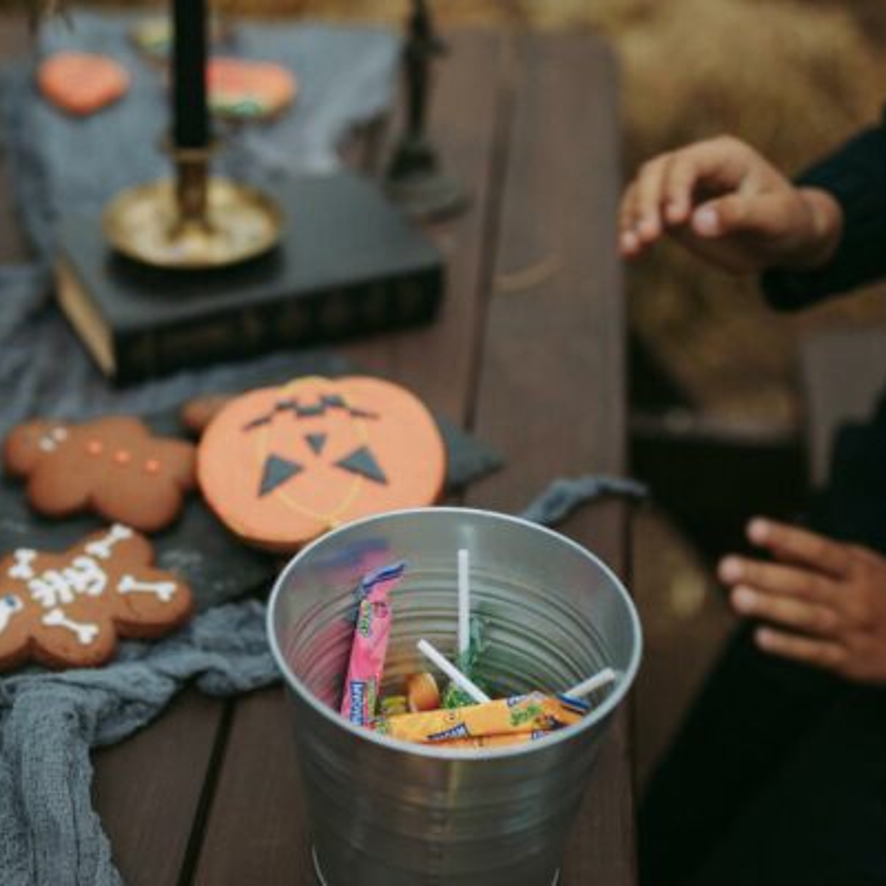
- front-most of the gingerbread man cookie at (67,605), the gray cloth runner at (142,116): gingerbread man cookie
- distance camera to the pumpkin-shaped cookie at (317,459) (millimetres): 802
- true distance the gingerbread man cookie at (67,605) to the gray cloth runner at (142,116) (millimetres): 519
